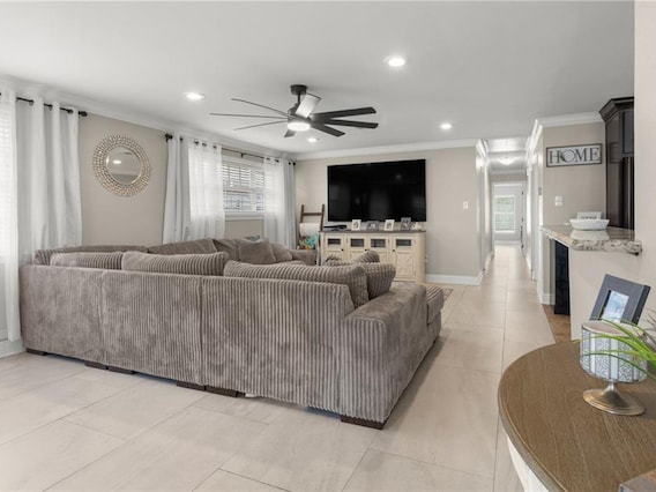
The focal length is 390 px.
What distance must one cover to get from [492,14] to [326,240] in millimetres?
4950

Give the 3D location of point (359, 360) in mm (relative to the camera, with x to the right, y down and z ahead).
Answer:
(174, 622, 2116)

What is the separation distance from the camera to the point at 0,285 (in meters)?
3.49

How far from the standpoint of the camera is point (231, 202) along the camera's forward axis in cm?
631

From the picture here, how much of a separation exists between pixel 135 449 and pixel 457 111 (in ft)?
14.6

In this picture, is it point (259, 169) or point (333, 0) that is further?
point (259, 169)

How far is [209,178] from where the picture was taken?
18.7 feet

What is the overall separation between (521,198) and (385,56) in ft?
42.5

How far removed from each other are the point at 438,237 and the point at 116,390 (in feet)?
17.3

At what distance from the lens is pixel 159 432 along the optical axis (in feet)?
7.03

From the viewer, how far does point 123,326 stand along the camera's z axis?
9.57 feet

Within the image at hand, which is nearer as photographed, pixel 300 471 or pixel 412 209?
pixel 300 471

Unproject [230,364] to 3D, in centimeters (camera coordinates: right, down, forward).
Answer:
(-62, 75, 251)

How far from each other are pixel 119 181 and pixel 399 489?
4.31m

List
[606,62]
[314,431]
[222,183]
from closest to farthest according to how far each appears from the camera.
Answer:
[314,431], [606,62], [222,183]

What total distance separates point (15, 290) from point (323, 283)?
9.55 feet

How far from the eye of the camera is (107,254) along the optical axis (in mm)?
3238

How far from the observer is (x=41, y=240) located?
369cm

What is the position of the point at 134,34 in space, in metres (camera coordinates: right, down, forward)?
(-1.30, -1.42, 2.68)

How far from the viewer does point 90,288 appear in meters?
3.05

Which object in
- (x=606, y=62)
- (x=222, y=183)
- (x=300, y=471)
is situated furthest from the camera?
(x=222, y=183)

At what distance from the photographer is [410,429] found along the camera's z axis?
2.10m

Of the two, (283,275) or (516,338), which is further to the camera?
(516,338)
